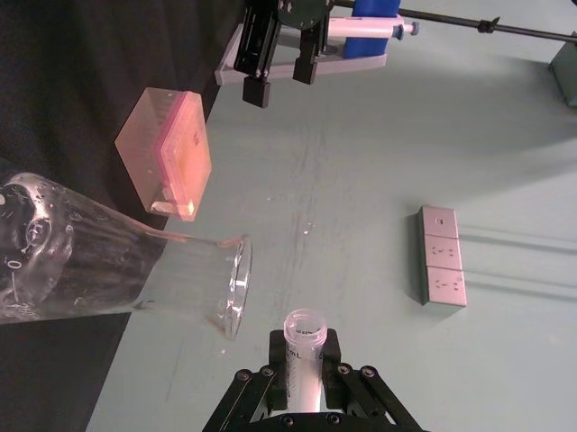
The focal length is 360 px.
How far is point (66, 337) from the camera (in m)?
0.29
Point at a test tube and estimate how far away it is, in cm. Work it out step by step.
Pixel: (305, 326)
Opposite edges: (287, 360), (322, 360)
Size in pixels = 322 − 287 = 35 px
Actual size ≈ 1.5 cm
Depth = focal length × actual size / size in pixels = 360 × 1.5 / 35 = 15.4 cm
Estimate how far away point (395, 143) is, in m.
1.06
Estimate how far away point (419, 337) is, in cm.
77.0
